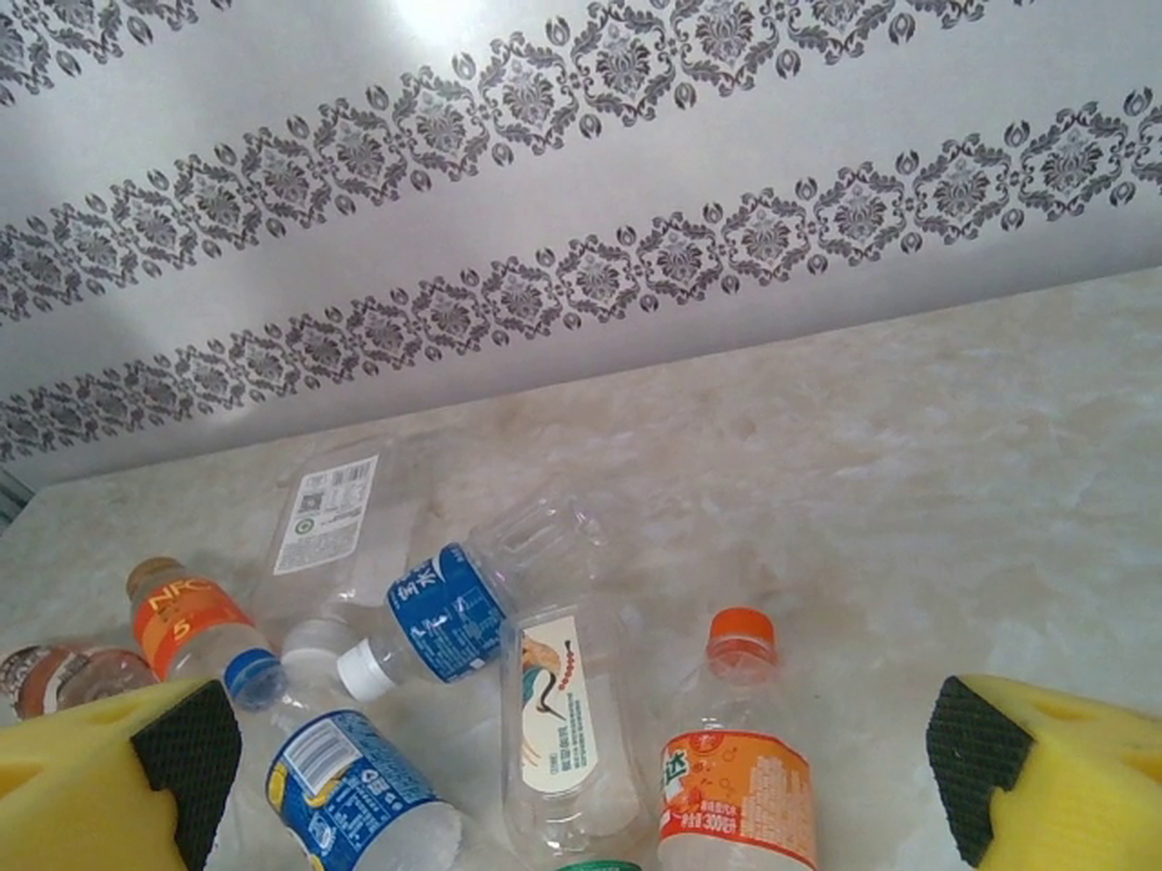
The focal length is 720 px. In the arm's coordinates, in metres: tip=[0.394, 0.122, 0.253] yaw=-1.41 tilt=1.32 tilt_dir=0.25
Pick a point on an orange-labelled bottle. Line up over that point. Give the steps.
Orange-labelled bottle: pixel (736, 772)
Going straight down, the gripper lands: below the image
Offset right in the image ≈ -0.008 m
Offset up in the image ≈ 0.071 m
Image right, in the arm's axes = (cos(yaw), sin(yaw)) = (cos(-1.41), sin(-1.41)) = (0.160, -0.987)
Image up, in the arm's axes = (-sin(yaw), cos(yaw)) = (0.987, 0.160)
Move = offset right · image right + offset up · image up = -0.008 · (0.160, -0.987) + 0.071 · (0.987, 0.160) = (0.069, 0.019) m
Target = tip + move = (0.394, 0.122) + (0.069, 0.019) = (0.463, 0.141) m
Distance to move = √(0.069² + 0.019²) = 0.072 m
Already lined up (within 0.02 m)? 0.072 ≥ 0.02, so no
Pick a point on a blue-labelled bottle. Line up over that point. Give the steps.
Blue-labelled bottle: pixel (445, 614)
Going straight down, the gripper lands: below the image
Offset right in the image ≈ -0.139 m
Offset up in the image ≈ 0.169 m
Image right, in the arm's axes = (cos(yaw), sin(yaw)) = (cos(-1.41), sin(-1.41)) = (0.160, -0.987)
Image up, in the arm's axes = (-sin(yaw), cos(yaw)) = (0.987, 0.160)
Move = offset right · image right + offset up · image up = -0.139 · (0.160, -0.987) + 0.169 · (0.987, 0.160) = (0.145, 0.164) m
Target = tip + move = (0.394, 0.122) + (0.145, 0.164) = (0.539, 0.286) m
Distance to move = √(0.145² + 0.164²) = 0.219 m
Already lined up (within 0.02 m)? 0.219 ≥ 0.02, so no
